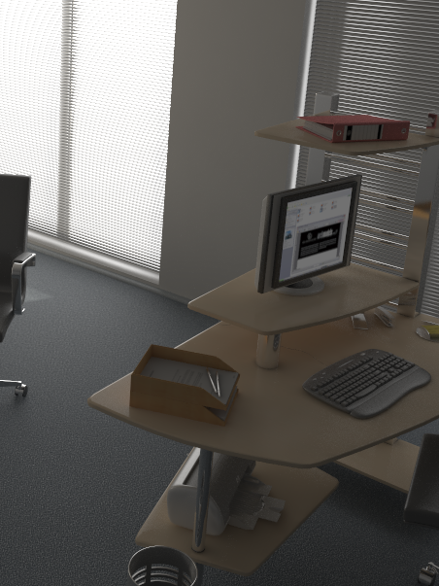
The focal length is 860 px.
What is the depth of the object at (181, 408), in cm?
278.8
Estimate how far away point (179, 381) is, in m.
2.74
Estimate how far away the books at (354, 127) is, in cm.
324.3
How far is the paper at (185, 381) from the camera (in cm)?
277.5
